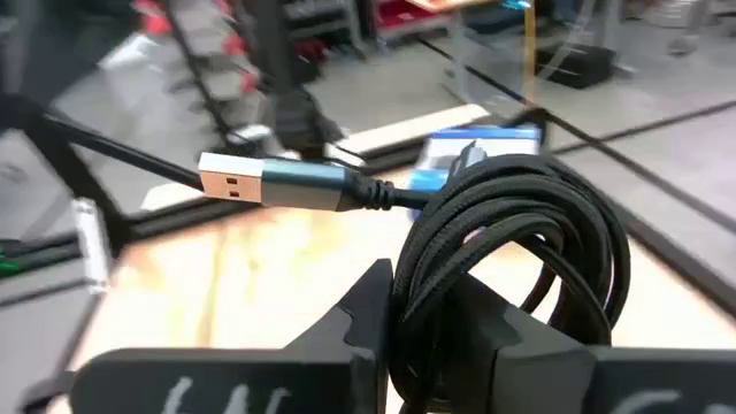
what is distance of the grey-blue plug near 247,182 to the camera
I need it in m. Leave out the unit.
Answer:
0.11
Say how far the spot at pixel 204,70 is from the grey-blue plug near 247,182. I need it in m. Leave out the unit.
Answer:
2.50
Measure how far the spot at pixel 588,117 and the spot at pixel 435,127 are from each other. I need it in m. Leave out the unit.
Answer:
1.87
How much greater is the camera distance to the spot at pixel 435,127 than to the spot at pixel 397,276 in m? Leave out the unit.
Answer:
0.65
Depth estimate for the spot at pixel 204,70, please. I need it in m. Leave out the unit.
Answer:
2.26
